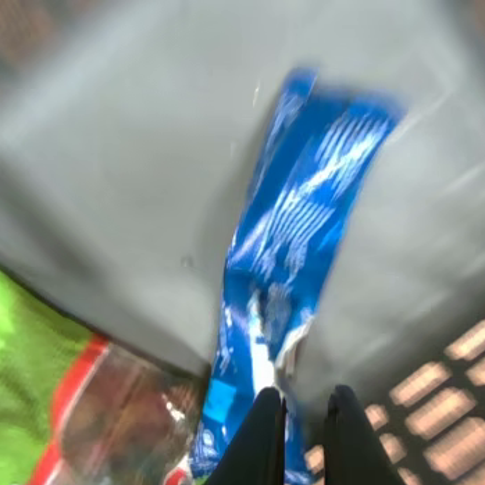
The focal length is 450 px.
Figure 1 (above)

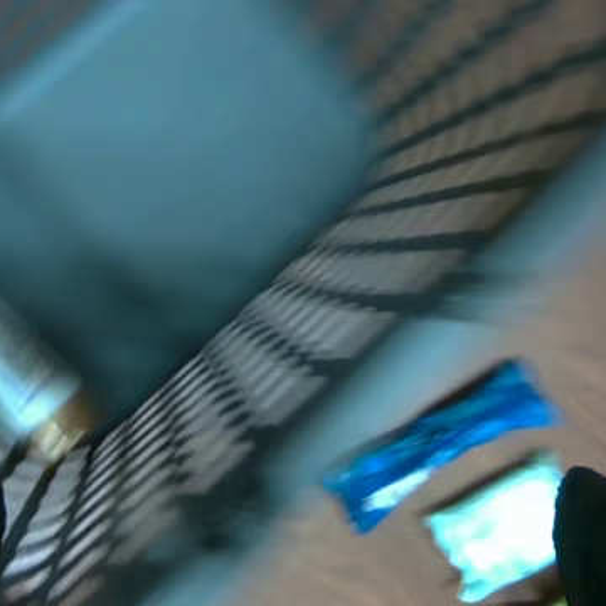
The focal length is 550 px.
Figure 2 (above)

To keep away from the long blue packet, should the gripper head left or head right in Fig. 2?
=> left
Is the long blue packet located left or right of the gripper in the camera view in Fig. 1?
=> right
